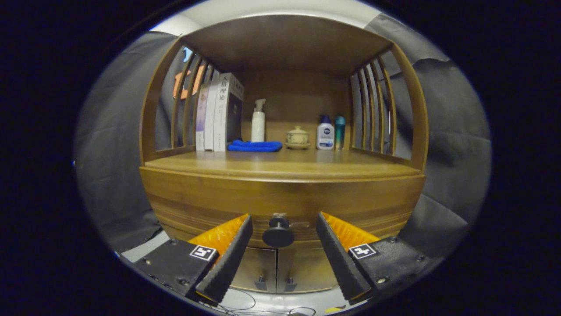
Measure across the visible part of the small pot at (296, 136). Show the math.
Real size: about 6.7 cm
Edge pixels: (286, 135), (308, 135)
Size in pixels = 308 - 286 = 22 px
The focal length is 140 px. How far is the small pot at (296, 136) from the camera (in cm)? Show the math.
Depth = focal length * real size / size in pixels = 140 * 6.7 / 22 = 42.6 cm
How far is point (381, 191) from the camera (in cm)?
16.5
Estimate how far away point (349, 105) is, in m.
0.47
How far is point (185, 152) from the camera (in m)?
0.31
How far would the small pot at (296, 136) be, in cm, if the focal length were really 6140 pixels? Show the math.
Depth = focal length * real size / size in pixels = 6140 * 6.7 / 22 = 1869.9 cm
